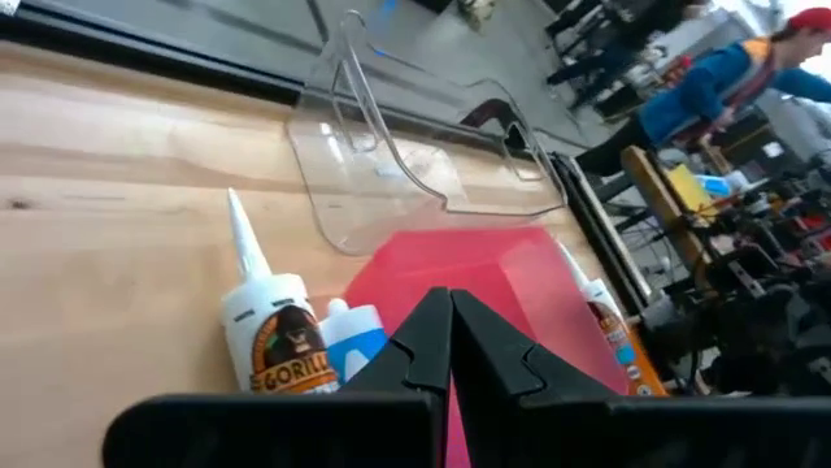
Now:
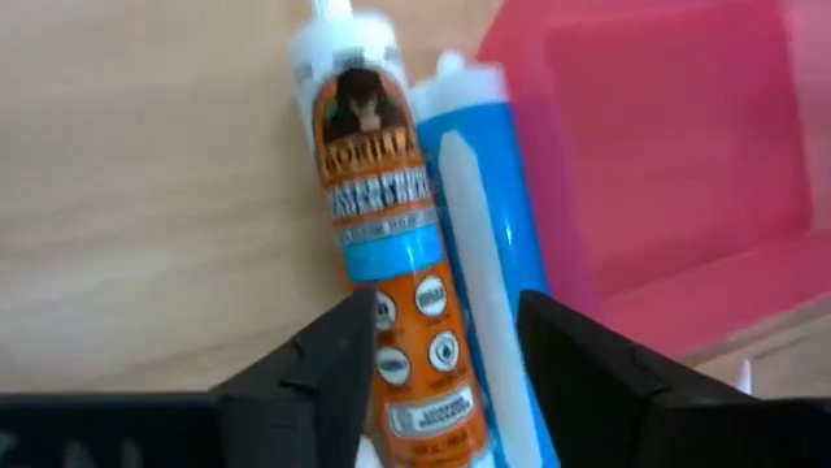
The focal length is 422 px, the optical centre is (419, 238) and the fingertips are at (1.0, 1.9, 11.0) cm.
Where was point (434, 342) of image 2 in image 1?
out of view
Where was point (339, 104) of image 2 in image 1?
[278, 335]
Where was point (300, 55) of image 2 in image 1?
[239, 302]
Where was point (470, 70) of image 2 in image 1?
[354, 309]
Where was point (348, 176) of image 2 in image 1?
[286, 388]
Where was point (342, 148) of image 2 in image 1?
[282, 369]
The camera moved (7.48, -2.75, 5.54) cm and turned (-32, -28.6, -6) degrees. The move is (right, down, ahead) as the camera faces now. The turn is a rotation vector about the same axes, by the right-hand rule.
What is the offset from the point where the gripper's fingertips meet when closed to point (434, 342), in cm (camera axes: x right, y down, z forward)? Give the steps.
Same point in image 1: out of view, so can't triangulate
Depth by eye ≈ 18.1 cm
Right of the camera = (x - centre x) * depth / focal length = (434 - 419) * 18.1 / 422 = 0.6 cm
Down from the camera = (y - centre y) * depth / focal length = (342 - 238) * 18.1 / 422 = 4.5 cm
From the fingertips = (right, down, depth) - fingertips = (0.6, 4.5, 18.1) - (1.0, 1.9, 11.0) = (-0.4, 2.6, 7.1) cm
If I closed now, would that point be between the fingertips? no
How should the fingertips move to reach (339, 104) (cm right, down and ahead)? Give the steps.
Same point in image 1: (278, 335)
Lens distortion: small
Corrected for the turn = (278, 335) rotated by (32, 28.6, 6) degrees = (502, 84)
Disparity in x = 502 - 339 = 163 px
Pixels from centre = 502 - 419 = 83 px
Depth = (focal length * move right - pixels from centre * move ahead) / disparity = (422 * 7.48 - 83 * 5.54) / 163 = (3156.56 - 459.82) / 163 = 2696.74 / 163 = 16.5 cm
Right of the camera = (x - centre x) * depth / focal length = (339 - 419) * 16.5 / 422 = -3.1 cm
Down from the camera = (y - centre y) * depth / focal length = (104 - 238) * 16.5 / 422 = -5.2 cm
From the fingertips = (right, down, depth) - fingertips = (-3.1, -5.2, 16.5) - (1.0, 1.9, 11.0) = (-4.1, -7.1, 5.5) cm
If I closed now, would that point be between the fingertips? no
